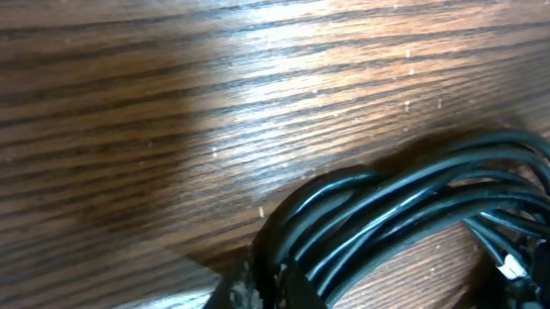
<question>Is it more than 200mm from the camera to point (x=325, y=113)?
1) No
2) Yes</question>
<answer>1) No</answer>
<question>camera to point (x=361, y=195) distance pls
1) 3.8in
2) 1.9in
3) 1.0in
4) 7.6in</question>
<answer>1) 3.8in</answer>
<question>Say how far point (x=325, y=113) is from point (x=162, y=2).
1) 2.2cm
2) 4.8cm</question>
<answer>2) 4.8cm</answer>
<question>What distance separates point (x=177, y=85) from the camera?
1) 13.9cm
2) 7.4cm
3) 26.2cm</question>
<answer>2) 7.4cm</answer>
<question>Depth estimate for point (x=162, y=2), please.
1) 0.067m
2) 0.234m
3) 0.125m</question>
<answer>1) 0.067m</answer>
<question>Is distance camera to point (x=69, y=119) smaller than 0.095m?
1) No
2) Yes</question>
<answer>2) Yes</answer>
